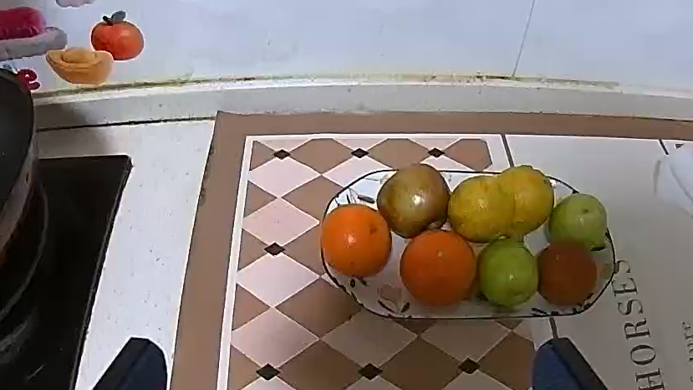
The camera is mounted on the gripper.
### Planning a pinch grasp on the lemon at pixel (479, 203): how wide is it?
54 mm.

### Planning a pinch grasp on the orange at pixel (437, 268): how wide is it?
62 mm.

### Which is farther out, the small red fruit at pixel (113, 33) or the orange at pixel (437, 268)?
The small red fruit.

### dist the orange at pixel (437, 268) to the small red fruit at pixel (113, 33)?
413 mm.

